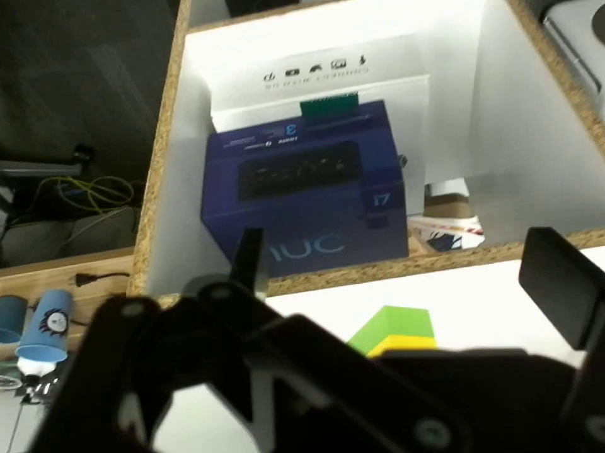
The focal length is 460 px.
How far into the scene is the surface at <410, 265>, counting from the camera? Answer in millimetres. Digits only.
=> 294
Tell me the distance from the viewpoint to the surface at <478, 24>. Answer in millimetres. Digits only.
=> 510
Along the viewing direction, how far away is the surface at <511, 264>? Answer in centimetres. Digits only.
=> 28.1
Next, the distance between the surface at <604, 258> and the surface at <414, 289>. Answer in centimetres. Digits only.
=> 11.5
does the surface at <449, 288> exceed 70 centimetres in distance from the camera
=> nope
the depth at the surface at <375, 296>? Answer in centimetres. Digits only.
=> 30.0
